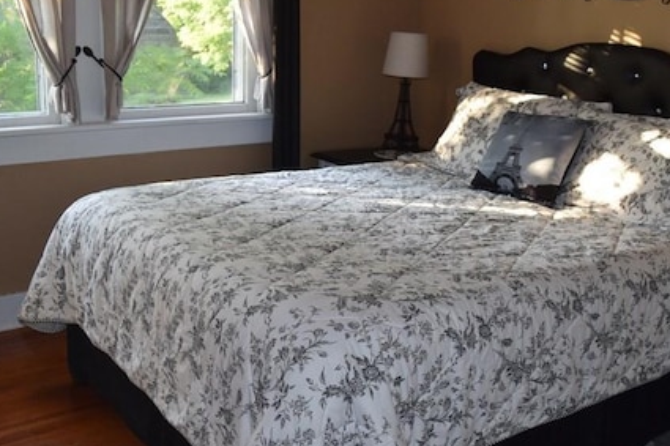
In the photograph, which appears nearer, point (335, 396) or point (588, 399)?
point (335, 396)

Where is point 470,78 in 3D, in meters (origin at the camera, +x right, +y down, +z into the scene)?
(0.73, -0.78, 4.37)

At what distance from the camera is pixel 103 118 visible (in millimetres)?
3747

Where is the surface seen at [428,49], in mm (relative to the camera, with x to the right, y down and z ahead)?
(505, -941, 4444)

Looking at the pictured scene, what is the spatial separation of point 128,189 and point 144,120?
2.96 feet

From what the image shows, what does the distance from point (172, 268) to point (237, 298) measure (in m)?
0.33

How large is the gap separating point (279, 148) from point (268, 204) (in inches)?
51.0

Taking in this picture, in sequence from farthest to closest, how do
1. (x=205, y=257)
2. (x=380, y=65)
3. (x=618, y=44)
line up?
(x=380, y=65) → (x=618, y=44) → (x=205, y=257)

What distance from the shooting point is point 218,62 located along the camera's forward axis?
4.10m

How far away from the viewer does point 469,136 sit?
3530 mm

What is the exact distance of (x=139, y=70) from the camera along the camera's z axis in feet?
12.7

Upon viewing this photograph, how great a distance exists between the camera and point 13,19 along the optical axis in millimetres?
3500

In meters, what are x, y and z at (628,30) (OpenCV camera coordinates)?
(1.28, -0.84, 3.54)

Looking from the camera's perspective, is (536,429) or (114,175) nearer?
(536,429)

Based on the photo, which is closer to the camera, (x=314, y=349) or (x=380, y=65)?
(x=314, y=349)

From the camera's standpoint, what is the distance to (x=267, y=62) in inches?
162

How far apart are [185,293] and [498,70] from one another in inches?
93.2

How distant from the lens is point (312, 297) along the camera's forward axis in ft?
6.70

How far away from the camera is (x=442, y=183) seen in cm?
338

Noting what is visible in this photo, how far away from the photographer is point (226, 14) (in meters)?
4.07

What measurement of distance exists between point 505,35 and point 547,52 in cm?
35

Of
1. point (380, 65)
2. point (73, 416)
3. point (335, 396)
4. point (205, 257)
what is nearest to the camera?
point (335, 396)

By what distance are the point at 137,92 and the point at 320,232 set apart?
5.46ft
